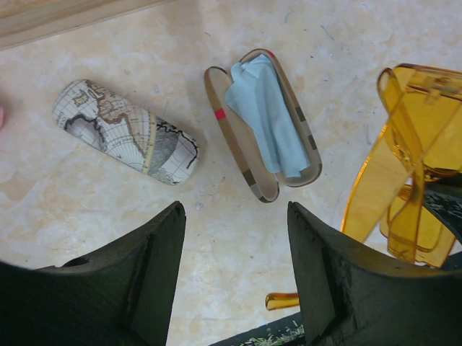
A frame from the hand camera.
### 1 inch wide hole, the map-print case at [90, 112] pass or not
No

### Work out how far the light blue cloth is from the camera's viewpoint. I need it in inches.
13 inches

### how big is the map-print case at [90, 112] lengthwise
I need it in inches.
6 inches

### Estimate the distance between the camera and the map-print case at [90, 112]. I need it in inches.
11 inches

